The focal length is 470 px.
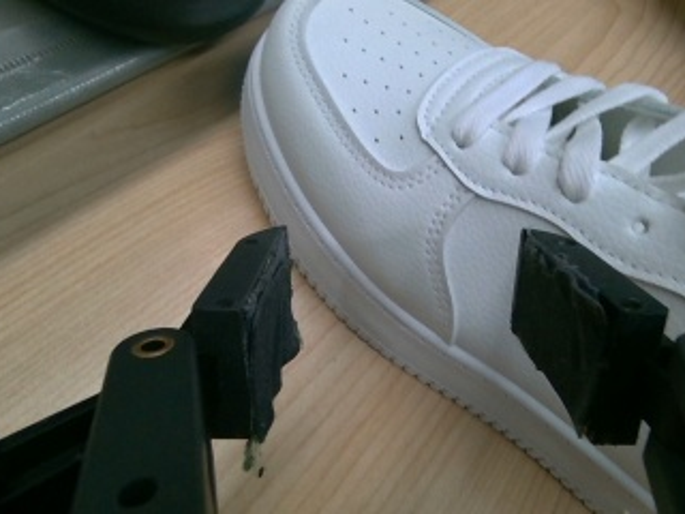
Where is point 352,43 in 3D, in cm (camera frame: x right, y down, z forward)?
(0.3, -6.8, 14.8)

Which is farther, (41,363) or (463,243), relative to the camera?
(41,363)

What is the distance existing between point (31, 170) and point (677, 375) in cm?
19.7

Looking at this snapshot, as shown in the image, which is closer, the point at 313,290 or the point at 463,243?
the point at 463,243

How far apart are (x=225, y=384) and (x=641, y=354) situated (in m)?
0.065

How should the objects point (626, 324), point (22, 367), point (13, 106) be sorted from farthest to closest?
point (13, 106) > point (22, 367) > point (626, 324)

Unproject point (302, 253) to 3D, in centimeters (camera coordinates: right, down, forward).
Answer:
(-1.4, -0.1, 16.3)

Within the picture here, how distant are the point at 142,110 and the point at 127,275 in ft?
0.240

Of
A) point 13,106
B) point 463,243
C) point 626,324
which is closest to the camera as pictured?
point 626,324

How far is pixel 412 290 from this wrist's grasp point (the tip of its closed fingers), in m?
0.026

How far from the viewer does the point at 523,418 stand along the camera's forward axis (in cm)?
14.0

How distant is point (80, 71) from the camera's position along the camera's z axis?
184 mm

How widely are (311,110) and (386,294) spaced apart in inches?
2.39

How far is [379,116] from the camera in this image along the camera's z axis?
0.435ft

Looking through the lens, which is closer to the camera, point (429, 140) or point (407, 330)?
point (429, 140)

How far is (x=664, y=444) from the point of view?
0.068 metres

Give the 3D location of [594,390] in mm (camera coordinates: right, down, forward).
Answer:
(41, 22, 75)

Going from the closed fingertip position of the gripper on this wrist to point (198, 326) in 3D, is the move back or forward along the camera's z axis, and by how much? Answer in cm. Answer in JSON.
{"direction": "back", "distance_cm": 3.9}

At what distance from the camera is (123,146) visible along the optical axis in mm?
182

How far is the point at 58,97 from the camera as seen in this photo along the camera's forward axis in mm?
176

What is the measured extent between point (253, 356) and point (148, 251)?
0.350ft

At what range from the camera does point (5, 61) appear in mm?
181

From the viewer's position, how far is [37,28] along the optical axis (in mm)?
190

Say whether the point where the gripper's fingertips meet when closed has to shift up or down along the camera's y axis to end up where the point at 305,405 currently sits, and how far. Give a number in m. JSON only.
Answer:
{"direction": "down", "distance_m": 0.047}

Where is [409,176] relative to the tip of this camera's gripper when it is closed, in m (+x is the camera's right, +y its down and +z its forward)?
(0.005, -0.023, 0.013)

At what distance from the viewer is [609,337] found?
71mm
